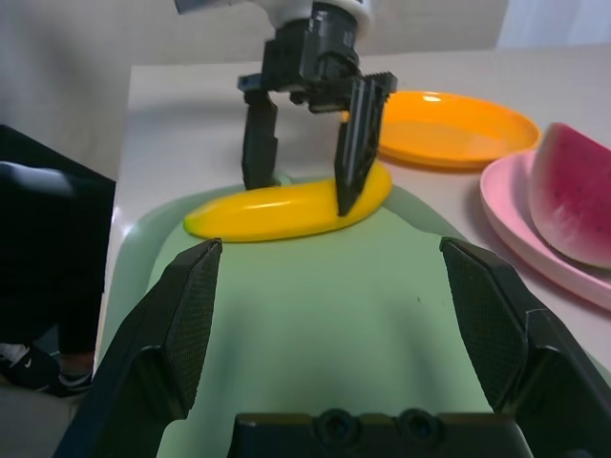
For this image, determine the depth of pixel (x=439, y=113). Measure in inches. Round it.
I'd estimate 17 inches.
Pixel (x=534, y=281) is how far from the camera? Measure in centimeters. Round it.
22 centimeters from the camera.
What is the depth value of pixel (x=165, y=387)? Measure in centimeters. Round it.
Depth: 8 centimeters.
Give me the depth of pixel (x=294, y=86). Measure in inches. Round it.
About 10 inches from the camera.
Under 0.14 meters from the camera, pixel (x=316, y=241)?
no
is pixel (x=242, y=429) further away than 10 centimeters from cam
no
